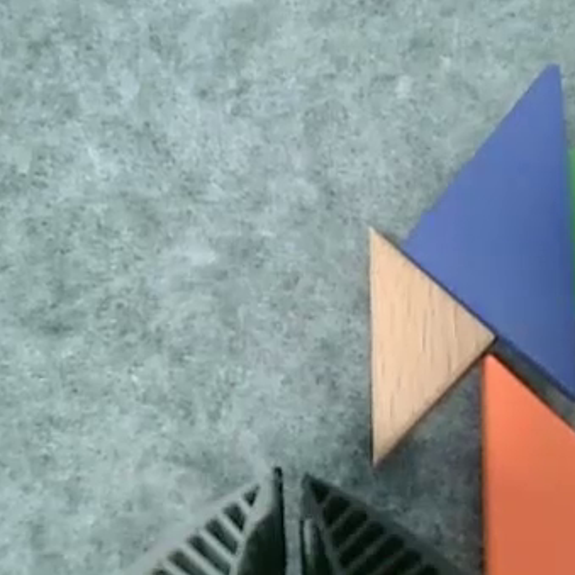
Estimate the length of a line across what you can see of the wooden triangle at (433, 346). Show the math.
Real span: about 2.1 cm
Opposite edges: (372, 346), (491, 346)
Span in pixels = 491 - 372 = 119 px
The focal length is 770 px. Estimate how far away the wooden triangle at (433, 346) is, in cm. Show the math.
Distance from the camera = focal length * real span / span in pixels = 770 * 2.1 / 119 = 13.6 cm
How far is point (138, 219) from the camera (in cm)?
14.9
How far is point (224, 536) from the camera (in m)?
0.113
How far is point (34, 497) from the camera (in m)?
0.138
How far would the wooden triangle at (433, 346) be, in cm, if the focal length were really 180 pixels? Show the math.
Distance from the camera = focal length * real span / span in pixels = 180 * 2.1 / 119 = 3.2 cm
